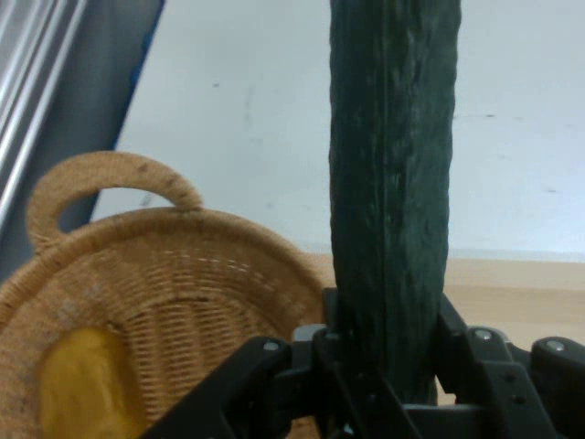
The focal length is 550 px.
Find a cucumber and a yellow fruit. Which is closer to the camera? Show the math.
Cucumber: at (390, 183), depth ~ 13.1 cm
Yellow fruit: at (78, 384), depth ~ 34.3 cm
Comparison: 13.1 < 34.3
Closer to the camera: cucumber
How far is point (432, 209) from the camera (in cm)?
13.7
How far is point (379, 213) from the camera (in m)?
0.134
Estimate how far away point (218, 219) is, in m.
0.354
